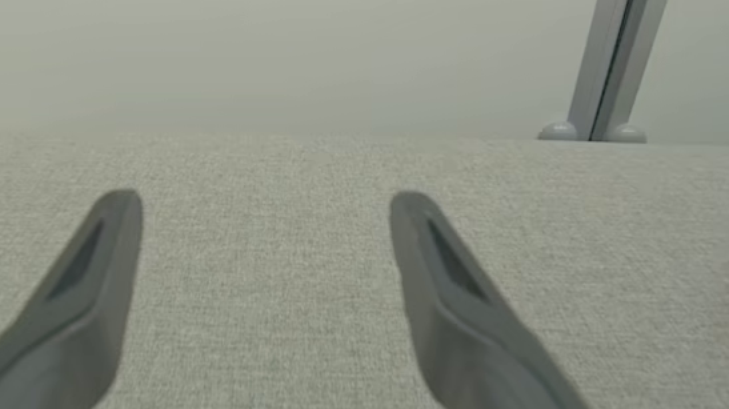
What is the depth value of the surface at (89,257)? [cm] It's roughly 8.6 cm from the lens.
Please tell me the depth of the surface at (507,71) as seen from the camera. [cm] That's 68.6 cm.
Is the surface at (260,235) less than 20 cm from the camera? No.
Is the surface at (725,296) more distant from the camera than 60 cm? No.
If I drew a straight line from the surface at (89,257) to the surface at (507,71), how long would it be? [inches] About 25.4 in apart.
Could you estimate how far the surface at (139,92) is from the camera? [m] Estimated at 0.686 m.
